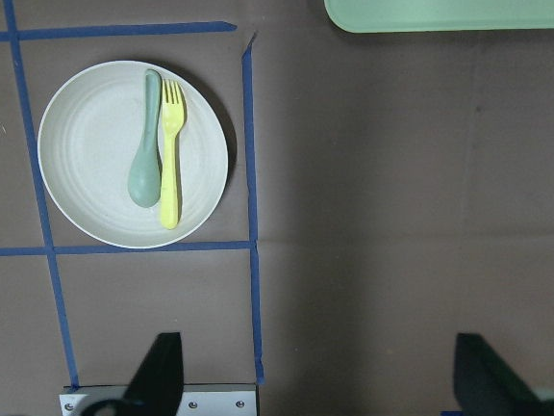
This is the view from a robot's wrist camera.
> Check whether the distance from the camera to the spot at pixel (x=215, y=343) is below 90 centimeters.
Yes
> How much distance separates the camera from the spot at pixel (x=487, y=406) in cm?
~11.8 centimeters
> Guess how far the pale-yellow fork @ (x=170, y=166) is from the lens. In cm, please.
~48.8 centimeters
